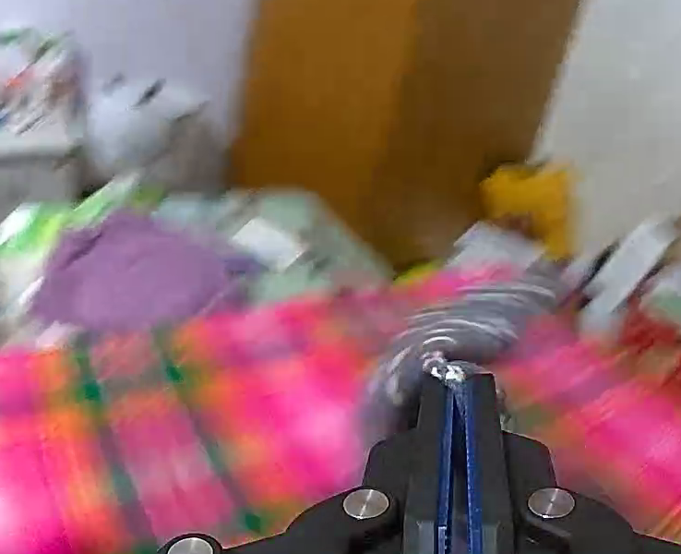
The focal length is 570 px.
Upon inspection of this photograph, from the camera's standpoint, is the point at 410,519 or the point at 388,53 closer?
the point at 410,519

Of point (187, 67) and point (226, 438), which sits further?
point (187, 67)

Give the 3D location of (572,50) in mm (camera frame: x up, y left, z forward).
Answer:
(641, -635, 1416)

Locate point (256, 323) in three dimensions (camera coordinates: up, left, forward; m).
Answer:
(-0.048, 0.087, 0.579)

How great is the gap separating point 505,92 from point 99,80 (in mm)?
1219

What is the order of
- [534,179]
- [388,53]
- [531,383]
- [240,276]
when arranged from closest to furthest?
[531,383] → [240,276] → [388,53] → [534,179]

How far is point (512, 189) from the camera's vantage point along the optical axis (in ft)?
4.75

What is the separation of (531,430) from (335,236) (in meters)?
0.61

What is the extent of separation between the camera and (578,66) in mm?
1413

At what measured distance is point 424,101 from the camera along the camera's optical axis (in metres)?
1.25

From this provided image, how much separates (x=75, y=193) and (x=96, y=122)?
313mm

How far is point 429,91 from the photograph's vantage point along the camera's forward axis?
1.24 metres

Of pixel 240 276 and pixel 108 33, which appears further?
pixel 108 33

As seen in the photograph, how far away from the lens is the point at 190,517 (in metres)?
0.37

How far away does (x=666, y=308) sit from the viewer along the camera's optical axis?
1046 mm

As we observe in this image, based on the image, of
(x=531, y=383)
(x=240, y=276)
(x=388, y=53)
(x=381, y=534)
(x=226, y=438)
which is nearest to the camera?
(x=381, y=534)

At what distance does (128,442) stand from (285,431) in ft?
0.43

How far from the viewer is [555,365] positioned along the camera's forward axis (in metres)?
0.60

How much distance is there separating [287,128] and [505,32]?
0.62m

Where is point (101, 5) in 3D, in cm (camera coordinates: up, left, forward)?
(77.6, 76.0, 146.5)

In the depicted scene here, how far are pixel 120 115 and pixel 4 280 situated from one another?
2.852 feet

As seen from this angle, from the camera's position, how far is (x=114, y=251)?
0.76 metres

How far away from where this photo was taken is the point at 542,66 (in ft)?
4.61
